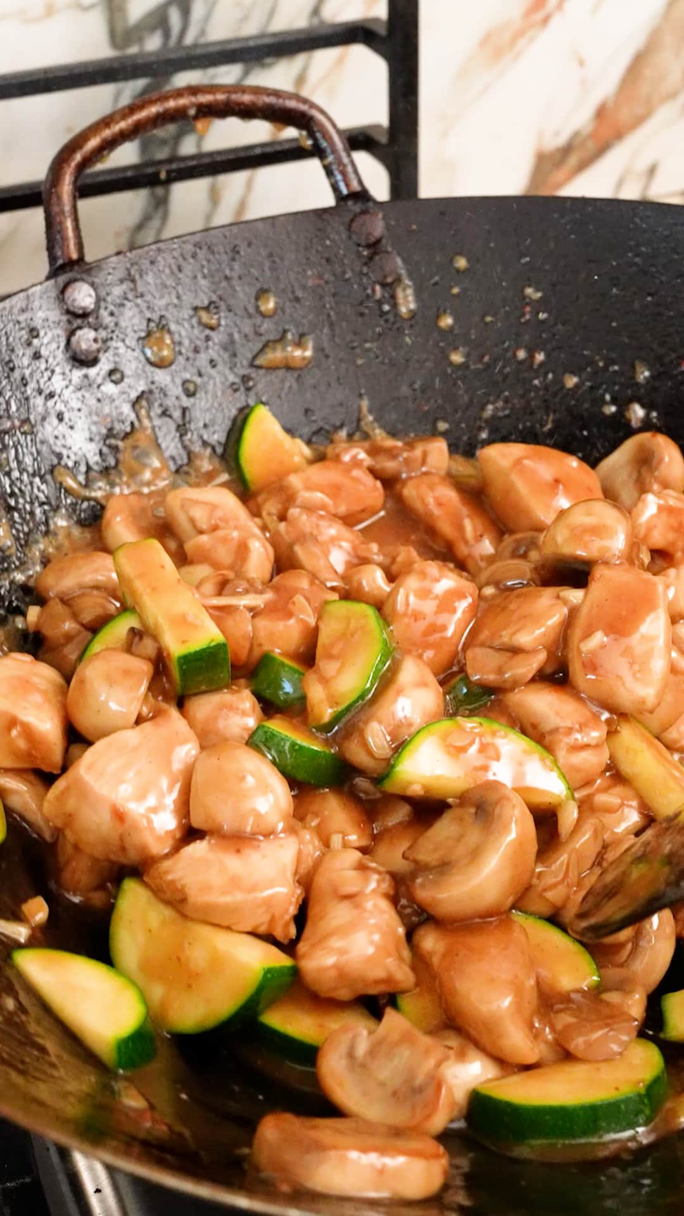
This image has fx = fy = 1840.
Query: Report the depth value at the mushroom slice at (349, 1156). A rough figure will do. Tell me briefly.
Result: 42cm or so.
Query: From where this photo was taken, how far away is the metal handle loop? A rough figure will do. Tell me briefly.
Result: 62cm.
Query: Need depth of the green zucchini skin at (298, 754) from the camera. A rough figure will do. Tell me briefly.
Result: Roughly 52cm.
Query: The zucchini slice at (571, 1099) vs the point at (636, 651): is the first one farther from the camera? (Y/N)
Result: N
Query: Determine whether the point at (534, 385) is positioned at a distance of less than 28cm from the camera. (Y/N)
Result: N
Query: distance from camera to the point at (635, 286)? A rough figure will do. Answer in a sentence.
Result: I'd estimate 67cm.
